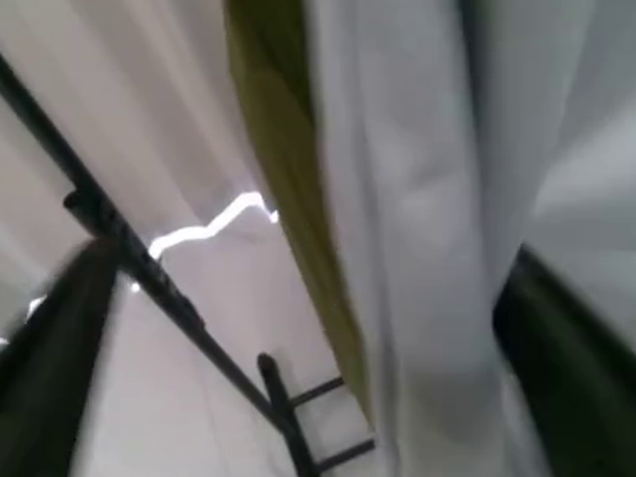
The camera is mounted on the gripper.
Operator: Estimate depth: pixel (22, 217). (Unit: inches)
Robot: 49.0 inches
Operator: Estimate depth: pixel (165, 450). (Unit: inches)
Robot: 44.6 inches
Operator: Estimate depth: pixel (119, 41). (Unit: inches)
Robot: 42.1 inches
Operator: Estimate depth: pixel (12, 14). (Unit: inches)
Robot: 37.7 inches
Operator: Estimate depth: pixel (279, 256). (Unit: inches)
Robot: 54.4 inches
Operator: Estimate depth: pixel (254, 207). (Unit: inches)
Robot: 59.0 inches
